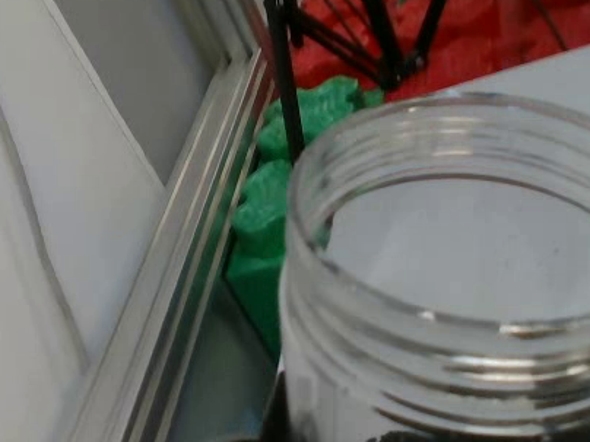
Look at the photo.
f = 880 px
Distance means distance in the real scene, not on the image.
<question>how far point (127, 215) from point (545, 5)</question>
<answer>52.0 cm</answer>
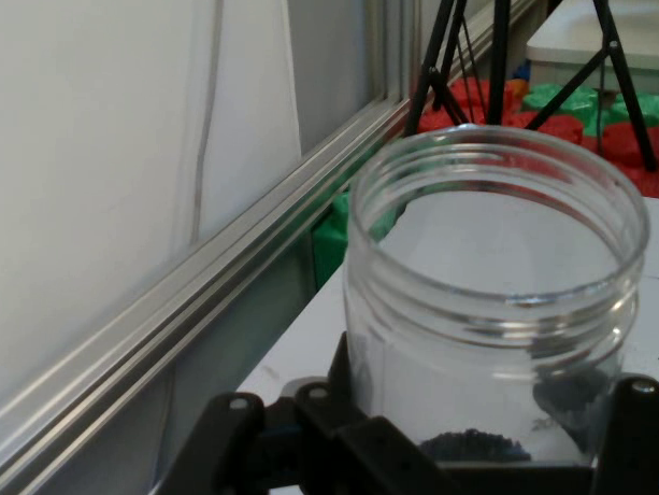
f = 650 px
<question>how far point (163, 350) from point (284, 203)</question>
<answer>26.8 cm</answer>
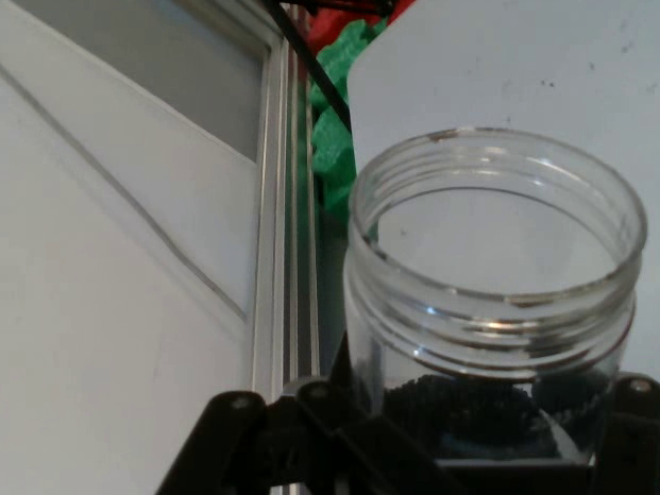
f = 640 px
<question>how far point (639, 306) from point (148, 200)</question>
<answer>53.0 cm</answer>
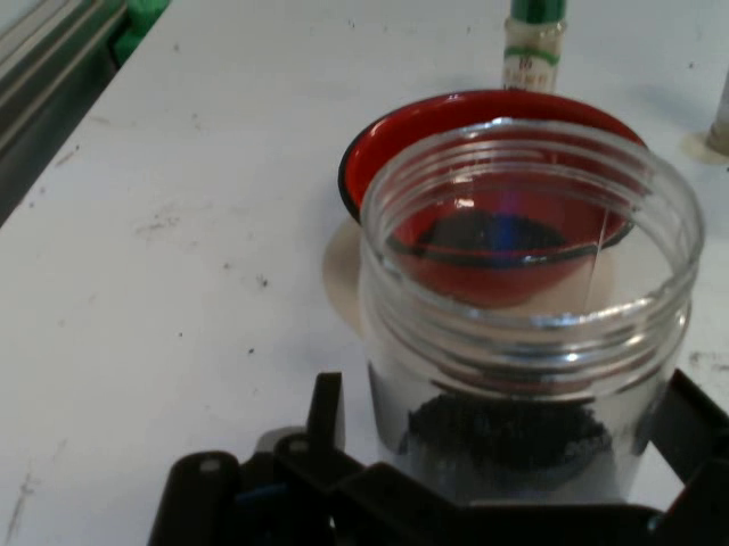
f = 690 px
<question>how far point (385, 17) from point (627, 110)</question>
<answer>26.3 cm</answer>
